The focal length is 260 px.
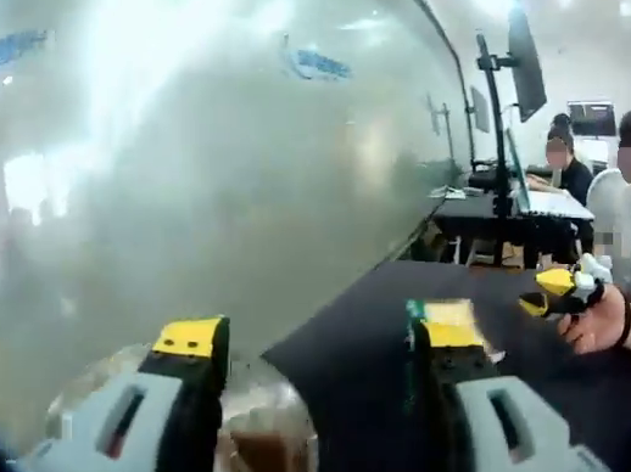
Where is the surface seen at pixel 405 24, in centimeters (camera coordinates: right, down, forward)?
(43.4, -99.6, 86.3)

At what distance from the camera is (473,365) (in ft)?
0.21

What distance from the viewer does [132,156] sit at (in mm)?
233

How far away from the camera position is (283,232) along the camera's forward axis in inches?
17.28

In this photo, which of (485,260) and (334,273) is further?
(485,260)

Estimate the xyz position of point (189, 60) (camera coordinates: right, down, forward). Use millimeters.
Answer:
(-173, -235, 258)

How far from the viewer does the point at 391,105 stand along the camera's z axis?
2.413ft

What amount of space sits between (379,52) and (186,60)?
67.4 cm

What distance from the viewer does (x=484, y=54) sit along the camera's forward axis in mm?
586

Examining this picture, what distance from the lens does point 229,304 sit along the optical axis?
0.37 metres

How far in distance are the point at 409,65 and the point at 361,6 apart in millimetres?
399

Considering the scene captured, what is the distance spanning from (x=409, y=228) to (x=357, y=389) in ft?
2.31

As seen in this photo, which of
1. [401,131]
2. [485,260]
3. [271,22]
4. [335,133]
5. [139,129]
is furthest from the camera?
[485,260]

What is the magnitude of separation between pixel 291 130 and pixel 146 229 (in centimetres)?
29.1

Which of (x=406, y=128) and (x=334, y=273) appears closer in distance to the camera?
(x=334, y=273)

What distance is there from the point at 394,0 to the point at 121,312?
1463 mm

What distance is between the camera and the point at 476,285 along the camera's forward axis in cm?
51.3

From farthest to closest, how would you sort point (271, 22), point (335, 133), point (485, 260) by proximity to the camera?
point (485, 260)
point (335, 133)
point (271, 22)

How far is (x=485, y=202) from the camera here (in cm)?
116.0

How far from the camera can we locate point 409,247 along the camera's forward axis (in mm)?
937

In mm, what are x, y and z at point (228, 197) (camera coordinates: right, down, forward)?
(-124, -53, 348)

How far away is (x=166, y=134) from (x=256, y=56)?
0.681 feet

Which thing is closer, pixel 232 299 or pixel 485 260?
pixel 232 299
